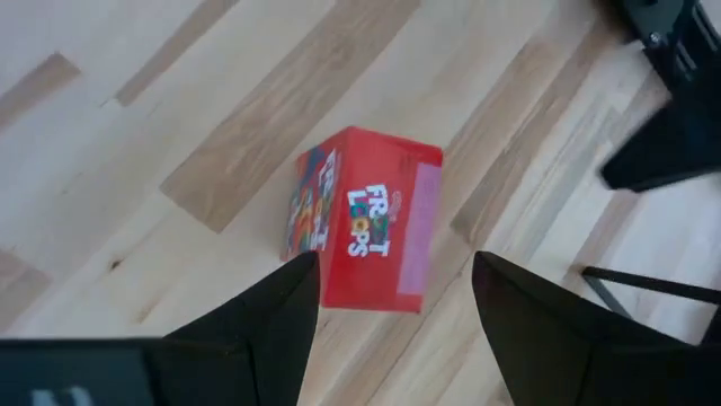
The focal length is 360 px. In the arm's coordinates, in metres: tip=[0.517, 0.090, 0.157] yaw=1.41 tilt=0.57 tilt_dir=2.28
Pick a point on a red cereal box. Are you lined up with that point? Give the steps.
Red cereal box: at (364, 203)
Spot straight below the gripper: (292, 246)
Gap right in the image ≈ 0.007 m
Gap up in the image ≈ 0.022 m
Image right, in the arm's axes = (cos(yaw), sin(yaw)) = (cos(1.41), sin(1.41)) = (0.160, 0.987)
Image up, in the arm's axes = (-sin(yaw), cos(yaw)) = (-0.987, 0.160)
Move = gap right × image right + gap up × image up = 0.007 × (0.160, 0.987) + 0.022 × (-0.987, 0.160) = (-0.021, 0.010) m
Target = tip + move = (0.517, 0.090) + (-0.021, 0.010) = (0.496, 0.100) m
Distance to move = √((-0.021)² + 0.010²) = 0.023 m
Lined up (within 0.02 m)? 0.023 ≥ 0.02, so no
